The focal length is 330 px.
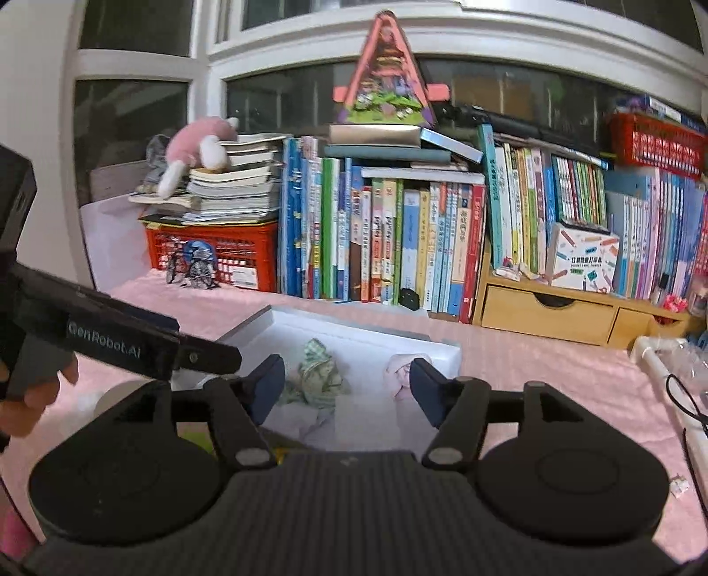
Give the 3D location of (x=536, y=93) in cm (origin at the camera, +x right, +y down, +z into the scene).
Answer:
(42.8, -43.0, 57.5)

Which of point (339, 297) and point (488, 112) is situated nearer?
point (488, 112)

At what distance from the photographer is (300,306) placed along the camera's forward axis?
579 mm

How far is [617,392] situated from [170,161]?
890mm

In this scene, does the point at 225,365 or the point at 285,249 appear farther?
the point at 285,249

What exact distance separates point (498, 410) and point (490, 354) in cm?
39.7

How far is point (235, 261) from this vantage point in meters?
0.619

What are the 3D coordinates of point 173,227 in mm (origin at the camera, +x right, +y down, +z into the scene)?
(-384, -117, 638)

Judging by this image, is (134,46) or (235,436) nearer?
(235,436)

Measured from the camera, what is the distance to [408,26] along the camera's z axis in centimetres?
54.0

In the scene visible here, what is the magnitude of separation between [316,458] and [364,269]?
0.542 meters

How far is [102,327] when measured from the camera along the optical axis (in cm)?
11.4

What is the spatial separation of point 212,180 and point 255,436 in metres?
0.597

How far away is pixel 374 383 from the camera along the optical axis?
0.382m

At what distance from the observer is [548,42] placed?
0.443 m

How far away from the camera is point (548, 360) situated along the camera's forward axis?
1.358 ft

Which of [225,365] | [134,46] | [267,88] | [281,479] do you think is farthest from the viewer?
[267,88]

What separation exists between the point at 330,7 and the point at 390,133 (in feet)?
1.720

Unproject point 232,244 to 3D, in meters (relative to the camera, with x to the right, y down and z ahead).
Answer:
(-0.228, -0.072, 0.609)

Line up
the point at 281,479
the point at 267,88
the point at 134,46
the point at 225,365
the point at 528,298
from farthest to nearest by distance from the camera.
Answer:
the point at 267,88
the point at 134,46
the point at 528,298
the point at 225,365
the point at 281,479

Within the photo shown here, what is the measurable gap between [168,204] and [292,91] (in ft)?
1.512

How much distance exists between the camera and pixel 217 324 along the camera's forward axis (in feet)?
1.651

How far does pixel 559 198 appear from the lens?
0.464m
